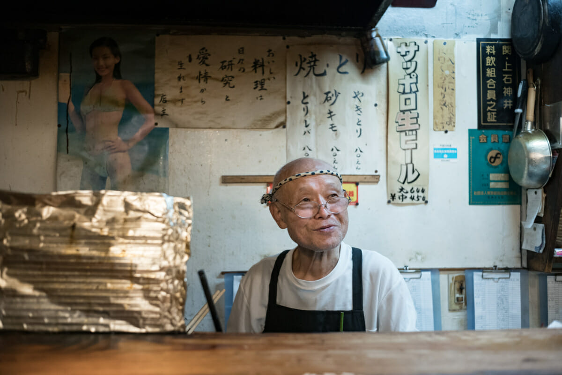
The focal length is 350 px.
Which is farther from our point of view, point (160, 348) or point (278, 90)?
point (278, 90)

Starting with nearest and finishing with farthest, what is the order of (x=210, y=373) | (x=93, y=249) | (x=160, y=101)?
(x=210, y=373), (x=93, y=249), (x=160, y=101)

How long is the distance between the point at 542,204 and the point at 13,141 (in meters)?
3.52

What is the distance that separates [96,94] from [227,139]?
92cm

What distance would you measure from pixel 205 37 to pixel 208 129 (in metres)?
0.62

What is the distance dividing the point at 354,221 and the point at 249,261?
0.78 meters

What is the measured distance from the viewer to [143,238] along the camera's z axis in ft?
2.60

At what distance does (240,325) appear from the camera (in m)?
1.75

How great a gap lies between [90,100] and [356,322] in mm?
2140

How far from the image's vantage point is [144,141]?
232cm

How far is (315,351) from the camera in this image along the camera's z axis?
0.72 m

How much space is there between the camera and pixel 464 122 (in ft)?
8.05

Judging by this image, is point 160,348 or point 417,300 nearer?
point 160,348

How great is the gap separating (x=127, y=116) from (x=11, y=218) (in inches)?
66.1

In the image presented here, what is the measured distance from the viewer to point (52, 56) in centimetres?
230

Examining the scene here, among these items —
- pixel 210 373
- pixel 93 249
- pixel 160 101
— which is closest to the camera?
pixel 210 373

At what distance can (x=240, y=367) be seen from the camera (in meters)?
0.67

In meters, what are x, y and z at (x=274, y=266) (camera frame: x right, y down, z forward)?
(-0.04, 0.42, 1.83)

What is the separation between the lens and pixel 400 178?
242 cm

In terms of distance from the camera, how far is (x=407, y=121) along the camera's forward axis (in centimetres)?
242

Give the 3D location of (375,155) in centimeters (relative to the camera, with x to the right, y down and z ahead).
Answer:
(66, -22, 242)

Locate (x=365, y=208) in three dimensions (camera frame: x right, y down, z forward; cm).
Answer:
(59, 15, 241)

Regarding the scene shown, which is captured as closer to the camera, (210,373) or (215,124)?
(210,373)
